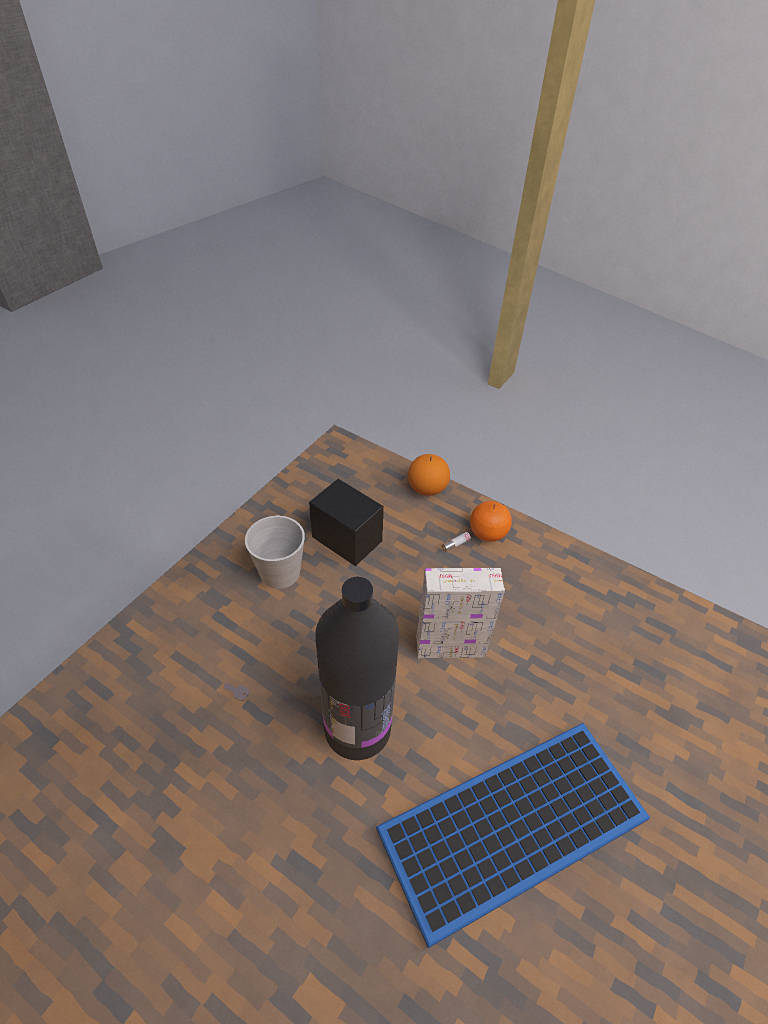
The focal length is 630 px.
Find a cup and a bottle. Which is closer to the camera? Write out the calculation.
Cup: at (276, 545), depth ~ 99.8 cm
Bottle: at (357, 671), depth ~ 63.3 cm
Depths: 63.3 < 99.8
Closer to the camera: bottle
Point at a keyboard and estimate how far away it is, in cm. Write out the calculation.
Position in the image: (507, 831)
Endpoints: (401, 887), (612, 764)
Apparent size = sqrt((612 - 401)**2 + (887 - 764)**2) = 244 px
Physical size ~ 29.8 cm
Depth = focal length * physical size / apparent size = 630 * 29.8 / 244 = 76.9 cm
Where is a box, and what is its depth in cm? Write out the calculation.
Position in the image: (458, 611)
Endpoints: (419, 613), (498, 613)
Apparent size = 498 - 419 = 79 px
Physical size ~ 10.3 cm
Depth = focal length * physical size / apparent size = 630 * 10.3 / 79 = 82.1 cm
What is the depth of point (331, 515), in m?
0.967
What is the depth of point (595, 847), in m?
0.732
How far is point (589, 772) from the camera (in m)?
0.786
